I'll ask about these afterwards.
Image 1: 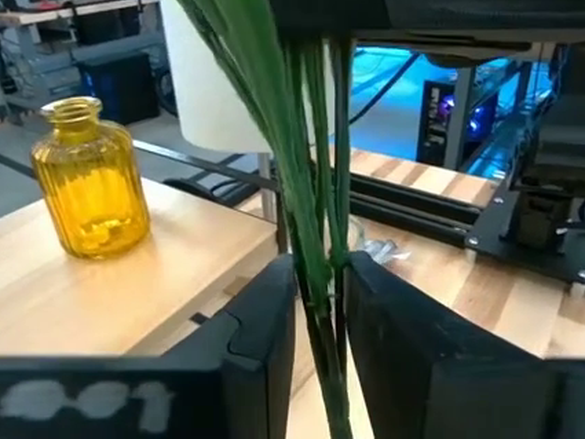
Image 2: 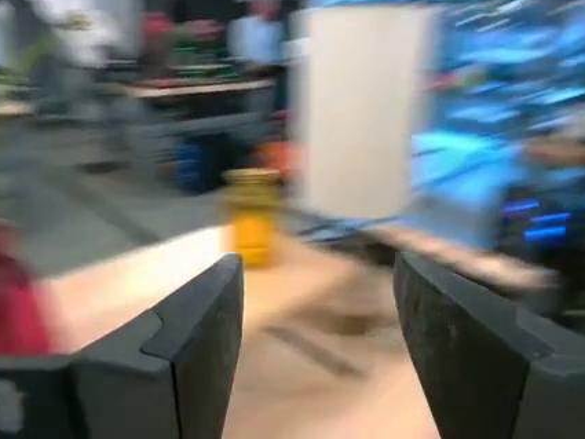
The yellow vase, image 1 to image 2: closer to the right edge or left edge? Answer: Right edge.
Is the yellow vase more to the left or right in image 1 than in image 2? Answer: Left.
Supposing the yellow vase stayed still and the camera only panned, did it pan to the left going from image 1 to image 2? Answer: Yes.
